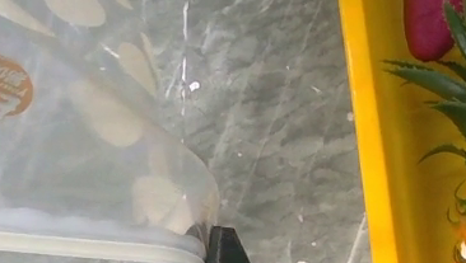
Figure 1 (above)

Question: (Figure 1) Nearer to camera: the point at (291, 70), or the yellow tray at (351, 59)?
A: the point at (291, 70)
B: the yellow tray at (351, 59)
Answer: B

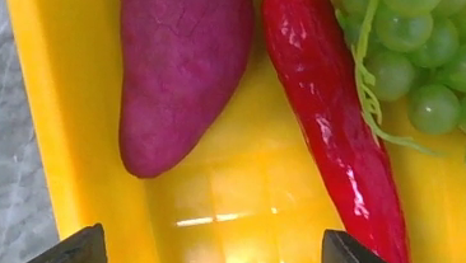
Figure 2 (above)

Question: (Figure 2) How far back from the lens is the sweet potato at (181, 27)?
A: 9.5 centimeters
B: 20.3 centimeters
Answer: B

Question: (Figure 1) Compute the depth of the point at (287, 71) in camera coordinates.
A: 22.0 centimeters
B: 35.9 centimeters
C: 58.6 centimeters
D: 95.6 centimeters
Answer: B

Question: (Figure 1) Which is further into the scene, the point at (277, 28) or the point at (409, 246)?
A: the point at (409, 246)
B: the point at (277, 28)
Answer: B

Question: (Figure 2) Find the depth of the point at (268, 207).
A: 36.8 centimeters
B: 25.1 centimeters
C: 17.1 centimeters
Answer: B

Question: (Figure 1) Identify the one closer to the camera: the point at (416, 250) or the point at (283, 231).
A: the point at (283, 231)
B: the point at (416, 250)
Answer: B

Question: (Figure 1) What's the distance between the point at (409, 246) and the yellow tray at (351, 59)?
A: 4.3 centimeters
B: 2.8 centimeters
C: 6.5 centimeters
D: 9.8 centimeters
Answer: D

